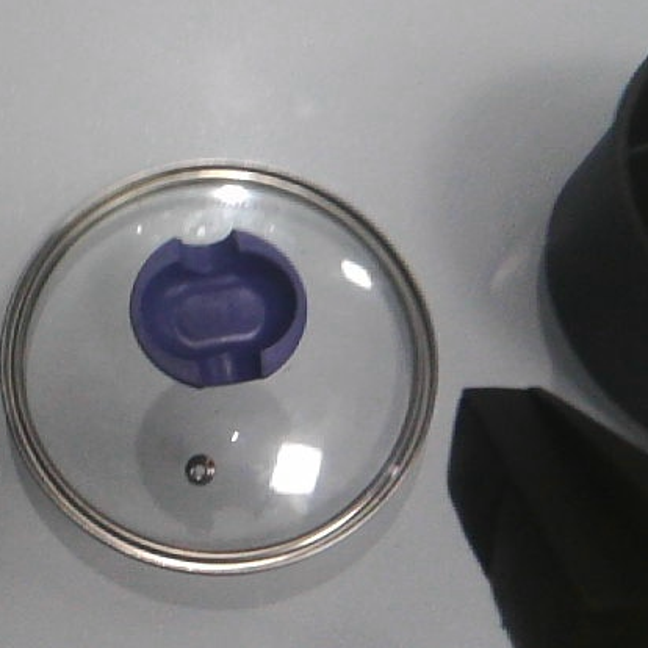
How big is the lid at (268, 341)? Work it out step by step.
Physical size ≈ 17.2 cm
Opposite edges: (29, 469), (405, 269)
Size in pixels = √((405 - 29)² + (469 - 269)²) = 426 px
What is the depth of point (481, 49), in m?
0.37
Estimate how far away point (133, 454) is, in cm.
29.8
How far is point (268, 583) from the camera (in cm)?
27.9
